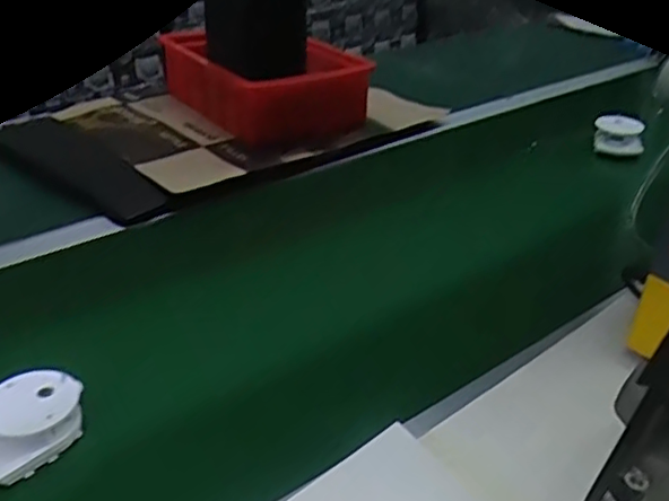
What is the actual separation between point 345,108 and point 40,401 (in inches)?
23.69

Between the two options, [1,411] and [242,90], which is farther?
[242,90]

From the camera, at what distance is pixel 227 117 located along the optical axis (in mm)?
952

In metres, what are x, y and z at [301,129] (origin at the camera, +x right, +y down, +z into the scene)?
(-0.044, -0.160, 0.940)

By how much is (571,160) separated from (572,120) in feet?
0.191

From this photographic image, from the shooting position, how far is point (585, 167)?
3.315 feet

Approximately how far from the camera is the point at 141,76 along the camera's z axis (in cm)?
220.5

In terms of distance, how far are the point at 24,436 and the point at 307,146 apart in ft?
1.850

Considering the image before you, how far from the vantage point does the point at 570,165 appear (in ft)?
3.352

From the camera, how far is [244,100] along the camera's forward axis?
0.916m

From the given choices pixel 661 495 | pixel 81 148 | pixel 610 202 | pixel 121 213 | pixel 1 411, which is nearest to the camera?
pixel 661 495

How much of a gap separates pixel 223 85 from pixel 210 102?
0.041 meters

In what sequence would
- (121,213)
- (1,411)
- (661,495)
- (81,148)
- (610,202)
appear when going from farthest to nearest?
(610,202), (81,148), (121,213), (1,411), (661,495)

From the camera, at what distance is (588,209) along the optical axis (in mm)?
1013

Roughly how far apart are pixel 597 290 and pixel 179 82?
0.664m

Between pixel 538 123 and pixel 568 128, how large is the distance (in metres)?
0.044

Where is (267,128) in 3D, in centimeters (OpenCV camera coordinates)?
(-8.7, -15.8, 91.9)

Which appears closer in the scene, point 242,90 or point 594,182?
point 242,90

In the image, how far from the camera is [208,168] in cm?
86.0

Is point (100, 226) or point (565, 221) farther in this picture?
point (565, 221)

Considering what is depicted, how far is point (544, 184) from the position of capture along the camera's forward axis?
105.1cm

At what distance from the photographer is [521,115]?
1035mm

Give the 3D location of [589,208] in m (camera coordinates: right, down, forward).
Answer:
(0.365, -0.061, 1.012)
